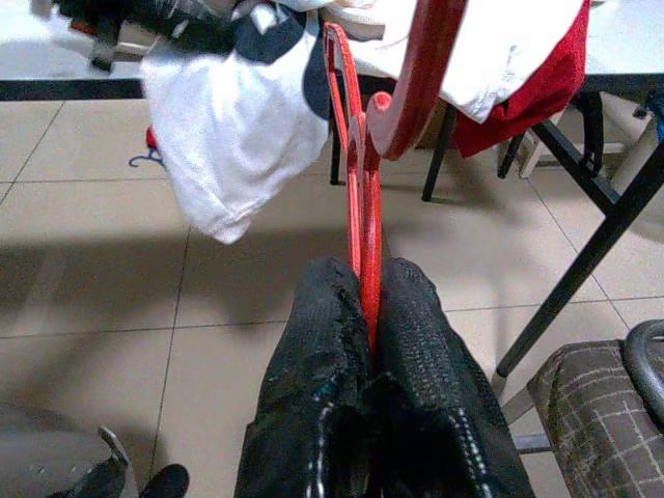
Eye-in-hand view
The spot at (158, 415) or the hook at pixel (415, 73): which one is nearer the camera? the hook at pixel (415, 73)
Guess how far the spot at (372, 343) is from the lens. about 7.2 centimeters
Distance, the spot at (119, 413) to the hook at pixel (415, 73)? about 101.2 centimeters
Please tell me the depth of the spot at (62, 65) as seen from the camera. about 29.6 centimeters
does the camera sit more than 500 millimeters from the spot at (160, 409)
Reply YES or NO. YES
